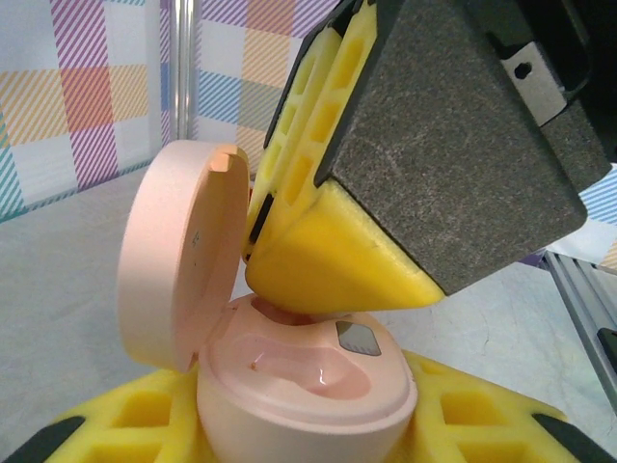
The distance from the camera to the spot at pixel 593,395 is 38 cm.
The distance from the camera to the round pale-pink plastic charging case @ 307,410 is 5 cm.
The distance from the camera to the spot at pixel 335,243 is 6 cm.
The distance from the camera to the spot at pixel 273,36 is 67 cm.
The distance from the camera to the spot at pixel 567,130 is 7 cm.
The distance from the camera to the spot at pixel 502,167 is 6 cm.
